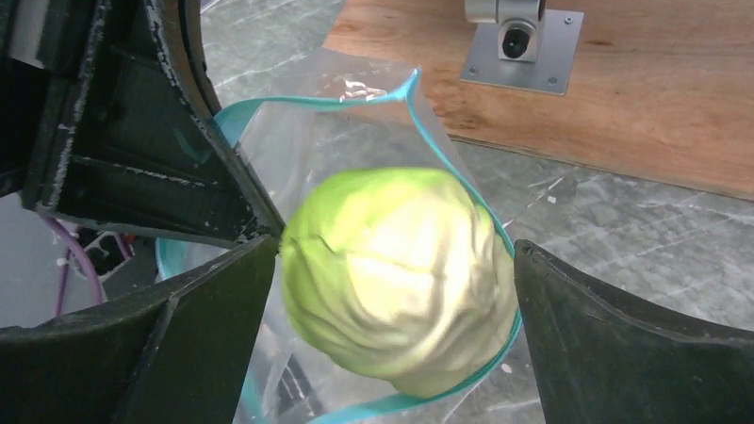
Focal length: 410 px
Which way, and how far, should the hand shift sideways to be centered on the wooden board at 670,113 (cm)? Count right as positive.
+22.8
How deep is the wooden board at 670,113 relative to the fingertips, in the gripper's pointing direction (cm)?
19.4
